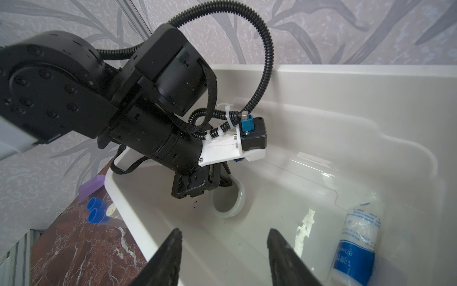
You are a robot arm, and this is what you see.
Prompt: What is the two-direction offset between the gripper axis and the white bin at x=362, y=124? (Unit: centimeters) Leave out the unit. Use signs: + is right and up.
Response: [15.8, 2.5]

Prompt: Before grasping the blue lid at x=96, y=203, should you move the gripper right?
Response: no

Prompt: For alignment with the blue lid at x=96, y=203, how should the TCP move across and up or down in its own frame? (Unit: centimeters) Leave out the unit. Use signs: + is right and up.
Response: [-16.4, -7.2]

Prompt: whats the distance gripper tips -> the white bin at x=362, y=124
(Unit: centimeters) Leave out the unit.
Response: 19.2

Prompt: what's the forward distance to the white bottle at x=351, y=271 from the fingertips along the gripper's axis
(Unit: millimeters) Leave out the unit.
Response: 36

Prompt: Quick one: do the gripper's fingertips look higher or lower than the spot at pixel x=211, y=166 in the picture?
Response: lower

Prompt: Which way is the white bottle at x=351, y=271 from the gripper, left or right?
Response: right

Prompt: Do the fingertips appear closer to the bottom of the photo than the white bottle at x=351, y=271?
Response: no

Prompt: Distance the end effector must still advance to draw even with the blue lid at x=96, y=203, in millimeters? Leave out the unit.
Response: 96

